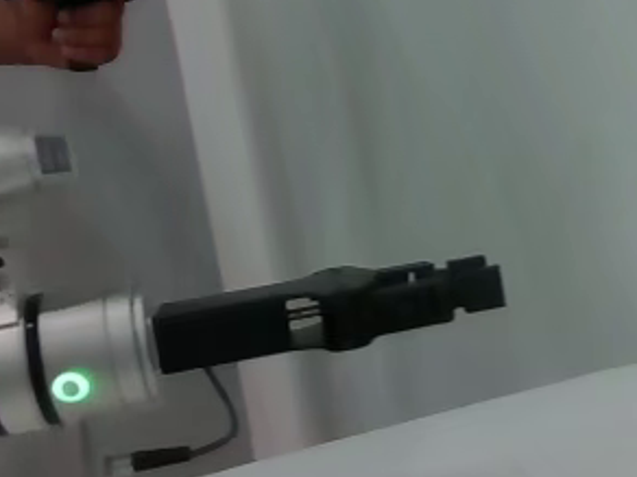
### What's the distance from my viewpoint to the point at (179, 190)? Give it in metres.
About 1.72 meters.

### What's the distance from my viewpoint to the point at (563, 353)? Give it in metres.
About 1.00 meters.

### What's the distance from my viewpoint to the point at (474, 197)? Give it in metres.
About 1.09 meters.

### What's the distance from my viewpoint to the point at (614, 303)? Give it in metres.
About 0.92 meters.

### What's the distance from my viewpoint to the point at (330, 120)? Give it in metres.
About 1.38 meters.

